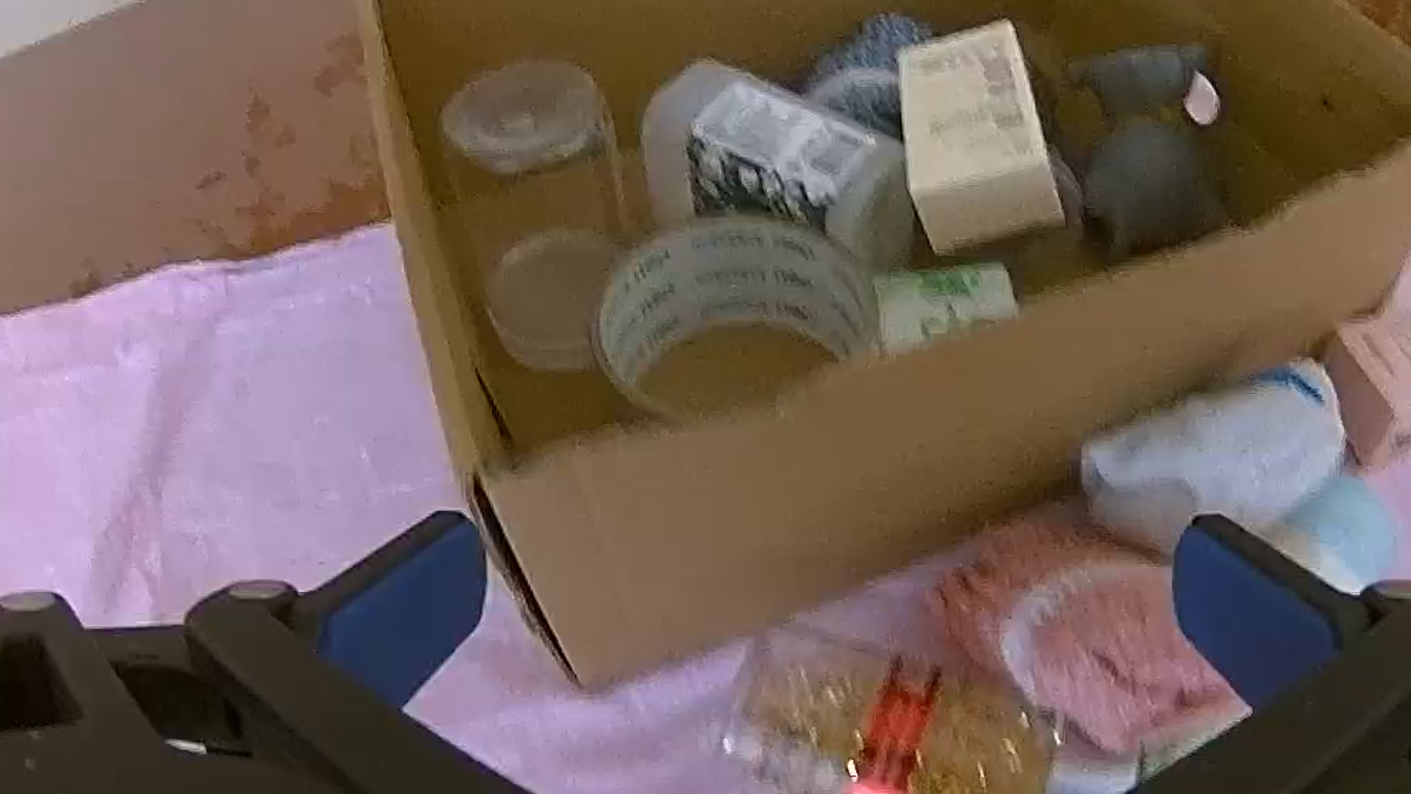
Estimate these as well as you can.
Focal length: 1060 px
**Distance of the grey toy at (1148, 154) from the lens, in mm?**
355 millimetres

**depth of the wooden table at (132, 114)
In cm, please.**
47 centimetres

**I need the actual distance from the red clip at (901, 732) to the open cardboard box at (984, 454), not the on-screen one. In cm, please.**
7 centimetres

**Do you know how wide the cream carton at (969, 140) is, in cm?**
4 centimetres

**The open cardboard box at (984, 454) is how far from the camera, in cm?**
25 centimetres

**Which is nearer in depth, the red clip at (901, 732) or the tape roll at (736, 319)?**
The red clip

